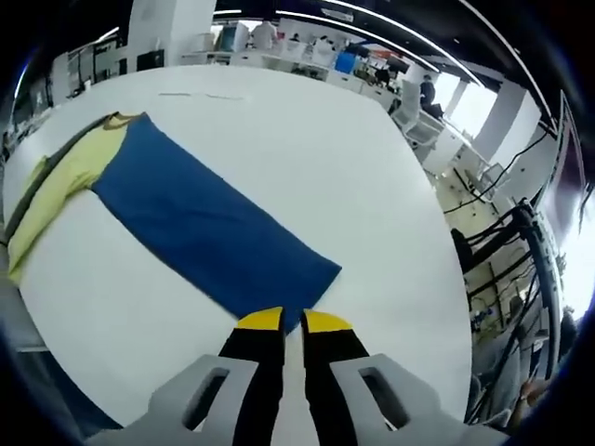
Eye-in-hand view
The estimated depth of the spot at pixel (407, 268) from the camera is 19 centimetres.
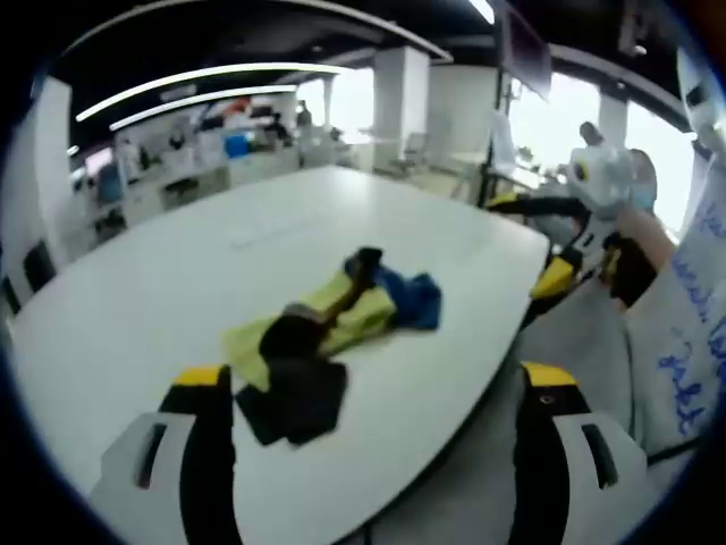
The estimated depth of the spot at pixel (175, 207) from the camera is 303 centimetres.
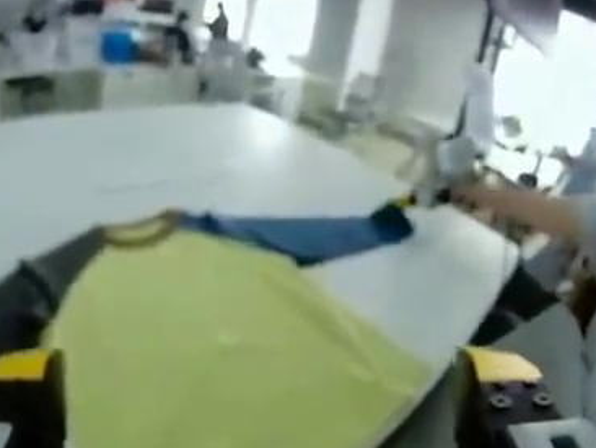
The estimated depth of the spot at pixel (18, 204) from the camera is 45 centimetres.
